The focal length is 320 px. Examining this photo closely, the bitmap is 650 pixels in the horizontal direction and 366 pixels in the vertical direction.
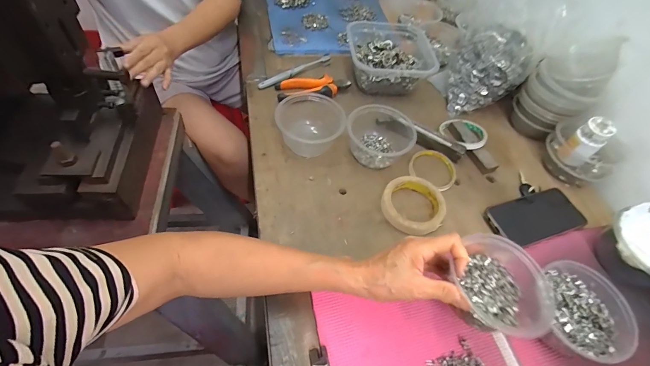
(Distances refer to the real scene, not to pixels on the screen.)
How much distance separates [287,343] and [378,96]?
19.85 inches

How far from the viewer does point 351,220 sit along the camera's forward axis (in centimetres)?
50.1

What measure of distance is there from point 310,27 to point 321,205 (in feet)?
1.607

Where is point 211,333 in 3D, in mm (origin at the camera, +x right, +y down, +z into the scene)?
(-279, 369, 795)

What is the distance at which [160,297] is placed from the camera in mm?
336

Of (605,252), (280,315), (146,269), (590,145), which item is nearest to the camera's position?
(146,269)

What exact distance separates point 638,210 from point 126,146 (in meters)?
0.746

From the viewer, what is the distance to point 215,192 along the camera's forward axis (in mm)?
854

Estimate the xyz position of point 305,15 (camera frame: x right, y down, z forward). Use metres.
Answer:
(-0.047, -0.411, 0.797)

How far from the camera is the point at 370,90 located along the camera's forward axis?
666 millimetres

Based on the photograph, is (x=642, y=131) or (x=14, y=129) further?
(x=642, y=131)

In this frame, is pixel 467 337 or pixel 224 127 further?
pixel 224 127

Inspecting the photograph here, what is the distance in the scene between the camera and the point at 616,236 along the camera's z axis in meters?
0.460

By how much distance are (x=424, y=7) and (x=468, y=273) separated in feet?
2.389

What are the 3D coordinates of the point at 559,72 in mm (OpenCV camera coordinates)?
(408, -193, 563)

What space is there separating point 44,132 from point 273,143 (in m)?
0.311

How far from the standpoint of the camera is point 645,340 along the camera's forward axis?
0.437 m

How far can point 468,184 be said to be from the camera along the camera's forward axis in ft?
1.882

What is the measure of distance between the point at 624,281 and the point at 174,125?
0.778m

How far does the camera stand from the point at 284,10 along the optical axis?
80.4 centimetres

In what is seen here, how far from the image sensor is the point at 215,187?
0.842 m

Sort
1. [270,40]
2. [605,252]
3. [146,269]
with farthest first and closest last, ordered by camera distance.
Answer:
1. [270,40]
2. [605,252]
3. [146,269]
